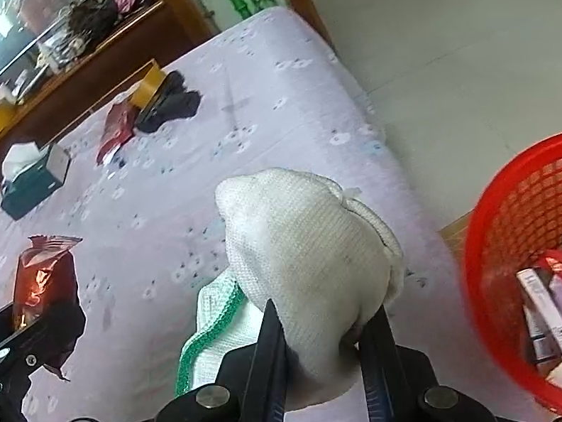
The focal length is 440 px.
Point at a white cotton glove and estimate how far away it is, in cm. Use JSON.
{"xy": [305, 248], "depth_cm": 10.1}
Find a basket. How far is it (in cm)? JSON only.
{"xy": [510, 229], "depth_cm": 29.5}
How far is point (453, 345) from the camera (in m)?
0.25
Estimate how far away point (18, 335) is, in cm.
14.5
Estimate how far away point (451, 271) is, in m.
0.29
